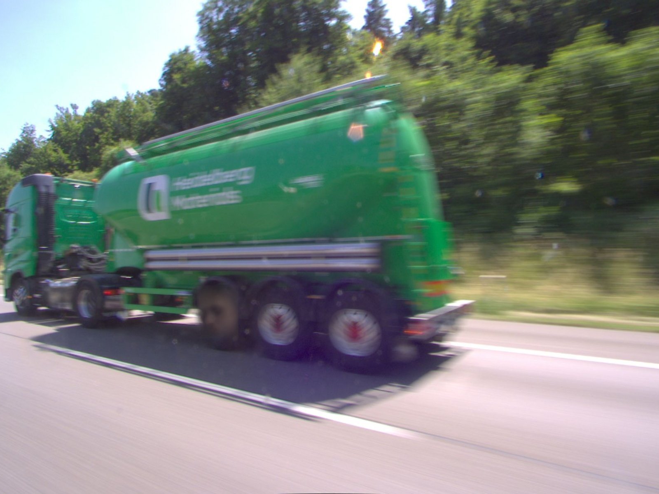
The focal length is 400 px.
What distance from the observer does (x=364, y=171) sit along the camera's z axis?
5.23 metres

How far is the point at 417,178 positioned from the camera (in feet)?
16.6

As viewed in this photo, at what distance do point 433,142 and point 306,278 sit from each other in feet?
9.09

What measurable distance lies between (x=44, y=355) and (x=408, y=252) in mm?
5804

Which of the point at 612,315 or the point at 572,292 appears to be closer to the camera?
the point at 612,315

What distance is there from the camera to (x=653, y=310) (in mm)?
10156

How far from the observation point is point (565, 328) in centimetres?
877

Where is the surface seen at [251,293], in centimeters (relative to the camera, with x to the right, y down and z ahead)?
(-121, 70, 629)

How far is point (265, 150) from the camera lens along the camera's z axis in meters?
6.36

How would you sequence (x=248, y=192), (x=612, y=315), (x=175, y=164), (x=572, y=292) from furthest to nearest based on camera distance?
(x=572, y=292)
(x=612, y=315)
(x=175, y=164)
(x=248, y=192)

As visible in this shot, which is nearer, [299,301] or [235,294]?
[299,301]

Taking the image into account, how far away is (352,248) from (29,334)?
7103 millimetres

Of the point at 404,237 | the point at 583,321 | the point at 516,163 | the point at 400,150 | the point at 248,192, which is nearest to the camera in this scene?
the point at 400,150

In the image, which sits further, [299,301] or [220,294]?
[220,294]

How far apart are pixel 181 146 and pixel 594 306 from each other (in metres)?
10.8

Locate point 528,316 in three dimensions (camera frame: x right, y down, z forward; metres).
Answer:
(4.77, 1.61, 9.70)

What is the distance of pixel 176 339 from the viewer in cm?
757

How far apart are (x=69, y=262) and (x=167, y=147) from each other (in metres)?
4.59

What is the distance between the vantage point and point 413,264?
4900 millimetres

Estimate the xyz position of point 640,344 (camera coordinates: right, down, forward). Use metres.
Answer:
(5.47, 1.65, 7.14)

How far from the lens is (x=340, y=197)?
548 centimetres

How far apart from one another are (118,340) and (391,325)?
17.5 feet

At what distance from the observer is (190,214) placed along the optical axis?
719cm
